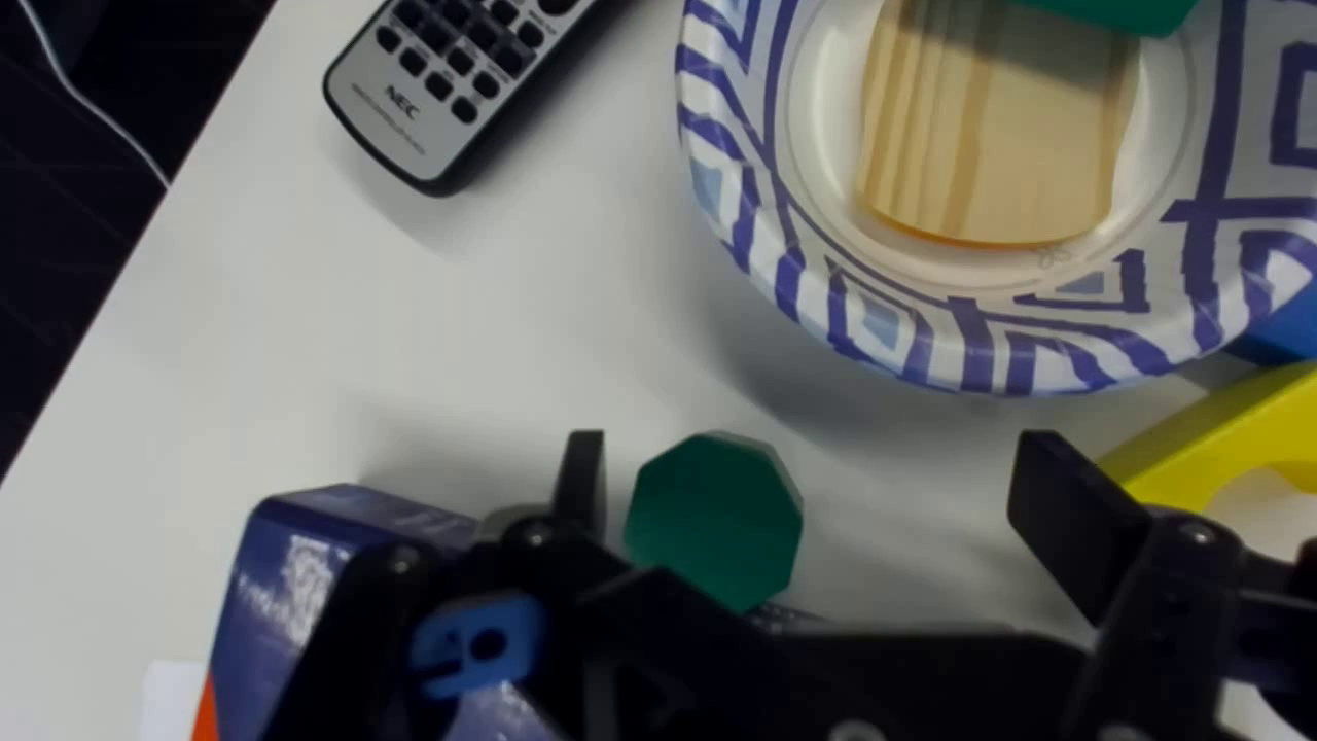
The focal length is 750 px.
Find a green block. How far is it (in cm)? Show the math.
Position in the image: (719, 521)
Endpoints: (632, 495), (800, 540)
Apparent size = √((800 - 632)² + (540 - 495)²) = 174 px
Physical size ≈ 3.9 cm
Depth = focal length · physical size / apparent size = 750 · 3.9 / 174 = 16.8 cm
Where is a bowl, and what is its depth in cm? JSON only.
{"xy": [967, 355], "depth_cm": 16.1}
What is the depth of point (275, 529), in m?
0.173
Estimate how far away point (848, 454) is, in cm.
20.1
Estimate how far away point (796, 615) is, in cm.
19.4
